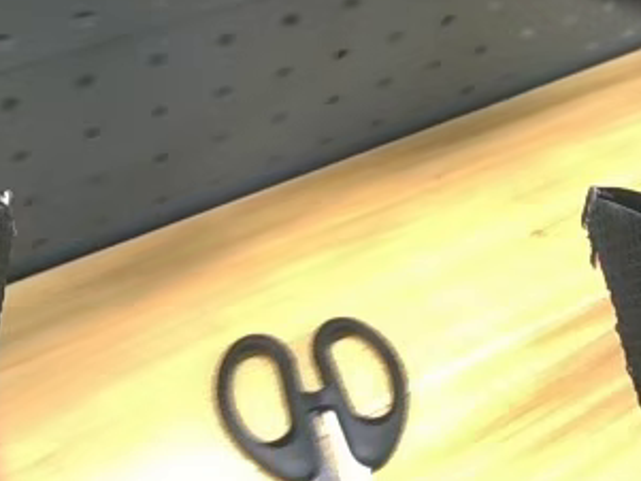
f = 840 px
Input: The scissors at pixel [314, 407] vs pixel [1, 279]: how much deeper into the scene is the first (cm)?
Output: approx. 20.6 cm
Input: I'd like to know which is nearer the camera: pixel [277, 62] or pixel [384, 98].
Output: pixel [277, 62]
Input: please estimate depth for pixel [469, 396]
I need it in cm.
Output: approx. 31.8 cm
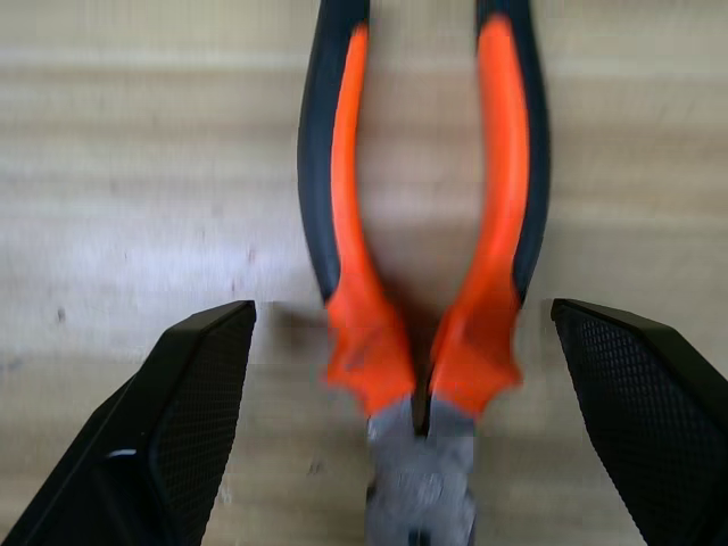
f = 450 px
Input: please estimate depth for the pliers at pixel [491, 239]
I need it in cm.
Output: approx. 9.7 cm
